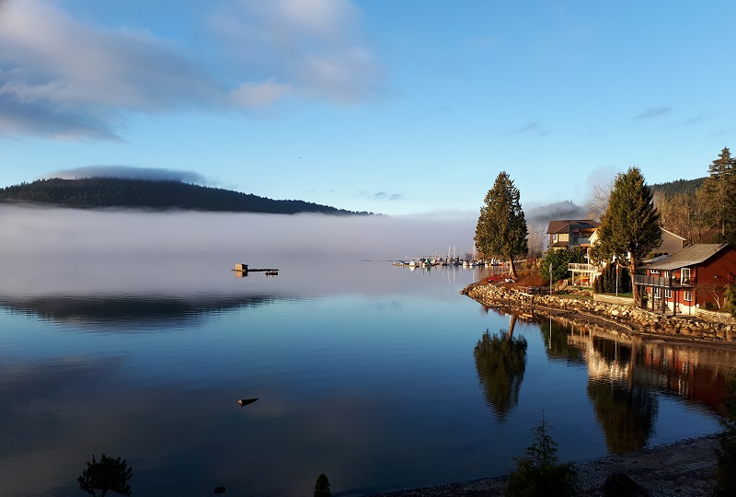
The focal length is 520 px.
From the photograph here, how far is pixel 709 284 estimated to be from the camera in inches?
2094

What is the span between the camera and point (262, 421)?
2892 cm

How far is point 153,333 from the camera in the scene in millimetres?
58062

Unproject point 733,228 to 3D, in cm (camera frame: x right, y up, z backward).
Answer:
(4692, 254, -6700)

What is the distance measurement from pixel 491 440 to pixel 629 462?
20.6 feet

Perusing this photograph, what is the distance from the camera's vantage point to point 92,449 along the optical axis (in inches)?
983

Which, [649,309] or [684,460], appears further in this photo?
[649,309]

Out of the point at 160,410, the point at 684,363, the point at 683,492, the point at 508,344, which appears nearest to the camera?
the point at 683,492

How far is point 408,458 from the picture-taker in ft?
78.5

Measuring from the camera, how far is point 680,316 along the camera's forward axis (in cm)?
5362

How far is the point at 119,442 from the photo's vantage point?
25.9m

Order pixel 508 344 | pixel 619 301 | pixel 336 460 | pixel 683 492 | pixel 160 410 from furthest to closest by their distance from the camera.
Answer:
pixel 619 301 → pixel 508 344 → pixel 160 410 → pixel 336 460 → pixel 683 492

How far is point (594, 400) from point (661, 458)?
1035 centimetres

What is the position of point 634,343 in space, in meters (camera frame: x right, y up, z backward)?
(25.23, -9.02, -49.47)

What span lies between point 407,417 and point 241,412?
9.64 metres

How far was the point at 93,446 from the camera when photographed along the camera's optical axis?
2528cm

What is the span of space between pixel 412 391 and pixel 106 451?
18569 millimetres

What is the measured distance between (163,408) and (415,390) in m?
16.0

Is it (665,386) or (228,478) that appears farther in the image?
(665,386)

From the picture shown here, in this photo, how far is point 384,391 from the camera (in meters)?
34.9

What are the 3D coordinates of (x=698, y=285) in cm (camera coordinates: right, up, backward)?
(3370, -380, -5322)

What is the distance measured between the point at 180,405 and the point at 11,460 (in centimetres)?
948

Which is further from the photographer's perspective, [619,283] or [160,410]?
[619,283]
